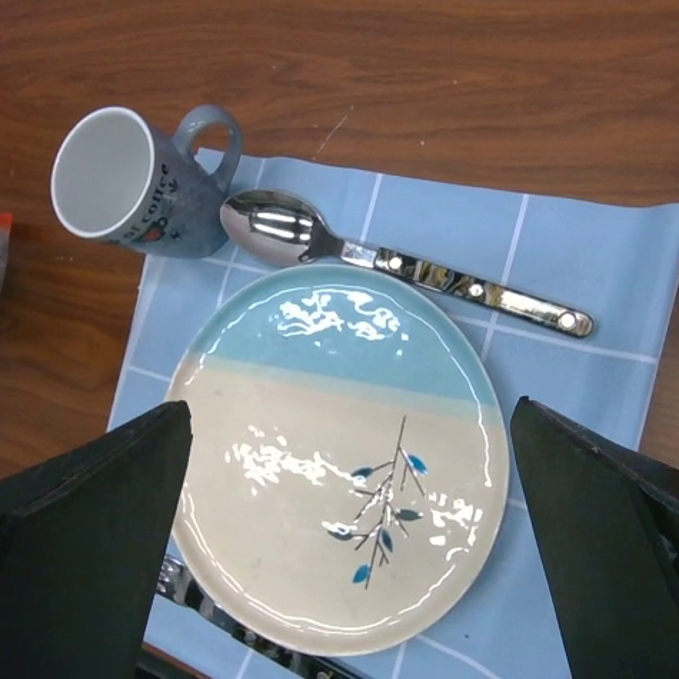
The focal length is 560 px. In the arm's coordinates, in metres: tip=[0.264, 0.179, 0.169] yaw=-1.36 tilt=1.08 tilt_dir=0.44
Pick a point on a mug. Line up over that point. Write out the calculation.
Mug: pixel (125, 189)
Where the gripper would land: (466, 423)
Offset right in the picture ≈ -0.170 m
Offset up in the picture ≈ 0.126 m
Picture right, in the arm's axes = (cos(yaw), sin(yaw)) = (cos(-1.36), sin(-1.36)) = (0.209, -0.978)
Picture up, in the arm's axes = (-sin(yaw), cos(yaw)) = (0.978, 0.209)
Move = offset right * picture right + offset up * picture up = -0.170 * (0.209, -0.978) + 0.126 * (0.978, 0.209) = (0.088, 0.193) m
Goal = tip + move = (0.264, 0.179) + (0.088, 0.193) = (0.352, 0.372) m
Length of the move = sqrt(0.088^2 + 0.193^2) = 0.212 m
Already lined up (within 0.02 m)? 0.212 >= 0.02, so no
